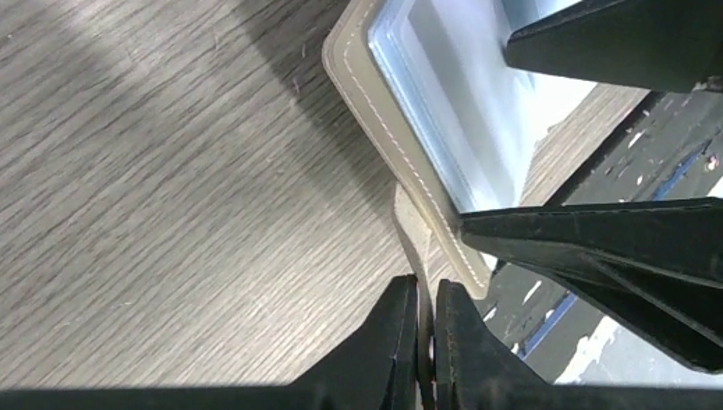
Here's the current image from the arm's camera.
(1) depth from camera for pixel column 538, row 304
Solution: 0.286 m.
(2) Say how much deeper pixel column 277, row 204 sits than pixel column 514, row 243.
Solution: 0.026 m.
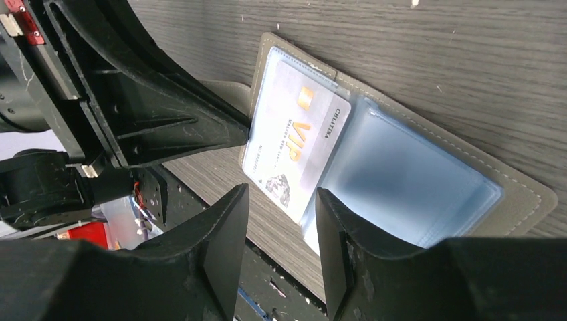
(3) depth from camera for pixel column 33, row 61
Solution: 0.140 m.
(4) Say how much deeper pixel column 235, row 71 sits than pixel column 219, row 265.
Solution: 0.123 m.
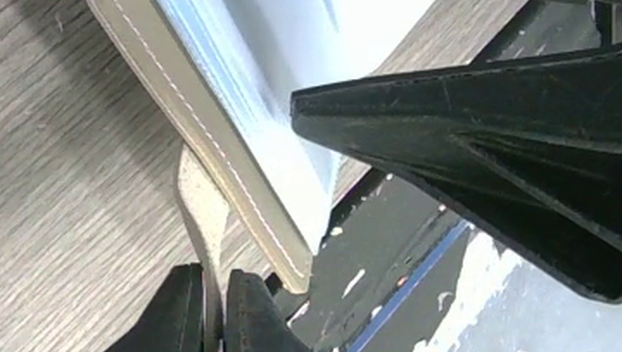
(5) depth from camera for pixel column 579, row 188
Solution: 0.147 m.
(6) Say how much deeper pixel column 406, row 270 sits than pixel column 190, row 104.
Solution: 0.174 m.
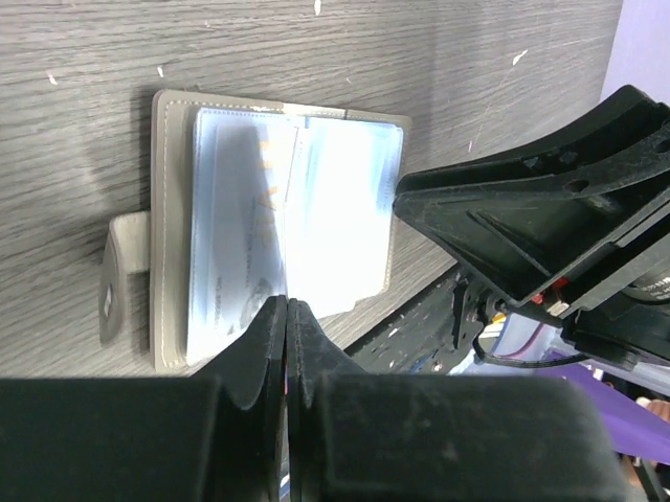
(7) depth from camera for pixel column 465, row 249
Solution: 0.236 m.
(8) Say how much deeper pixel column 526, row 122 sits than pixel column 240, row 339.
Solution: 0.312 m.
